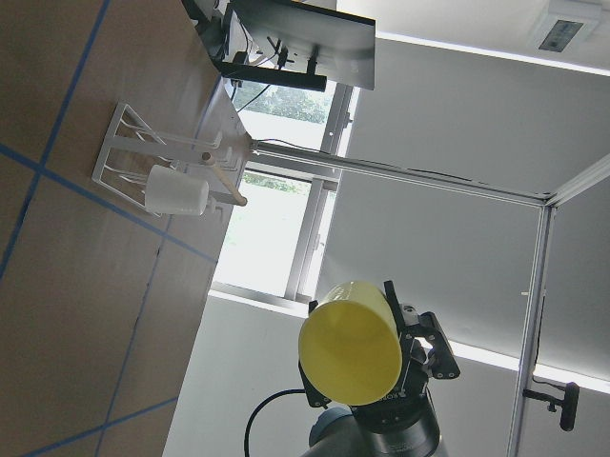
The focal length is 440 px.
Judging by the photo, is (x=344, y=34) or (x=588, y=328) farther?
(x=588, y=328)

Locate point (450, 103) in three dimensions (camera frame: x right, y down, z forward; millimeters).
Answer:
(880, -778, 2694)

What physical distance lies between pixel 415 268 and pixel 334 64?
156.6 centimetres

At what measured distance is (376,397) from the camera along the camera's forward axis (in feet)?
1.230

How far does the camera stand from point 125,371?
2.996ft

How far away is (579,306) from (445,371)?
2348mm

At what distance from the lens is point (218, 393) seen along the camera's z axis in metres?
2.387

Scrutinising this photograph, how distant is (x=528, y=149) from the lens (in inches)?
101.68

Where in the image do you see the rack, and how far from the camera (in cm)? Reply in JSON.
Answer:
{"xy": [120, 152], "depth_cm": 72.5}

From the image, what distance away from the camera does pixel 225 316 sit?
97.35 inches

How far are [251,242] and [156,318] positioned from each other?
1.818 metres

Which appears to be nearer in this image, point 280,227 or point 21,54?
point 21,54

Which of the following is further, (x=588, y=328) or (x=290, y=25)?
(x=588, y=328)

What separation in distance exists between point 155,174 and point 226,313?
1894mm

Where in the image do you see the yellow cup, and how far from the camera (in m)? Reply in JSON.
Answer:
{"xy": [353, 348], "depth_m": 0.382}

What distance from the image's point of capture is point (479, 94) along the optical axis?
8.782ft

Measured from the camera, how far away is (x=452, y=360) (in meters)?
0.440

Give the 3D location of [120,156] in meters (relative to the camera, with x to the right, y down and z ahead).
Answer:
(-0.304, -0.122, 0.728)

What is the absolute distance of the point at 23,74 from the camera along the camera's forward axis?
50.7 cm
